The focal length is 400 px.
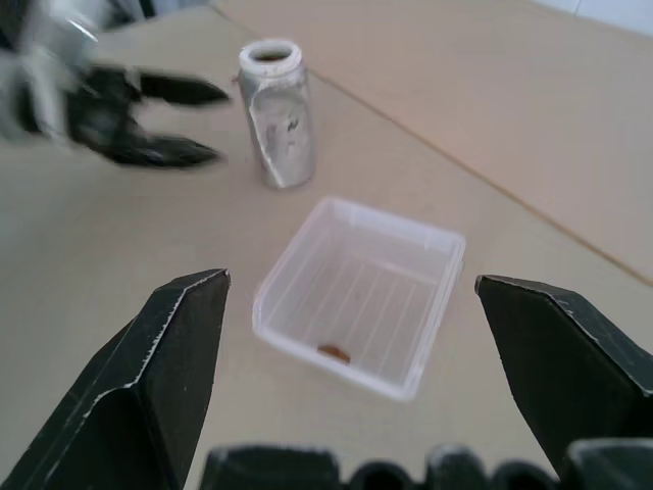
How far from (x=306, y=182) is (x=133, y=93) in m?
0.163

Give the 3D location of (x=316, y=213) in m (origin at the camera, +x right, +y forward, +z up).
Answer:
(-0.002, 0.313, 0.024)

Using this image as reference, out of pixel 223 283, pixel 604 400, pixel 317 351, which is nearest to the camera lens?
pixel 604 400

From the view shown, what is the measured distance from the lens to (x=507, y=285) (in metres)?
0.089

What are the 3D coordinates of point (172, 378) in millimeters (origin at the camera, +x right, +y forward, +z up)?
(-25, 67, -22)

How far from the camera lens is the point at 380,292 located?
29.9 centimetres

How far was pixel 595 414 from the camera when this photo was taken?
0.063 meters

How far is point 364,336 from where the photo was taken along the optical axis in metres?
0.275

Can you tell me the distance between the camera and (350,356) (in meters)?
0.266

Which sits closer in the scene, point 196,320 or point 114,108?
point 196,320

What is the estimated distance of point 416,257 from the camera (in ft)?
0.990

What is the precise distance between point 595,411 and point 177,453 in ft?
0.226

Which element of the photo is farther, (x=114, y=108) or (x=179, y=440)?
(x=114, y=108)

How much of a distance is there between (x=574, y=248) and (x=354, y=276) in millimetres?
175

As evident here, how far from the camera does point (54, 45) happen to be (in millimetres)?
244

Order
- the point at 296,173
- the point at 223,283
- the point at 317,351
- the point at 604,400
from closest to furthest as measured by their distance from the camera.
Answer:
the point at 604,400, the point at 223,283, the point at 317,351, the point at 296,173

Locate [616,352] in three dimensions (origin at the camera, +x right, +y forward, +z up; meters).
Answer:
(0.047, 0.062, -0.017)

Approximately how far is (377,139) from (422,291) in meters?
0.192

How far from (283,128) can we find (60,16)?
0.159m

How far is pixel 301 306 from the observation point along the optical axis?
0.297m

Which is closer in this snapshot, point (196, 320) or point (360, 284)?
point (196, 320)

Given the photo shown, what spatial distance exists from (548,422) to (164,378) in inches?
2.73

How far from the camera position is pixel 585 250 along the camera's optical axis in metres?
0.311
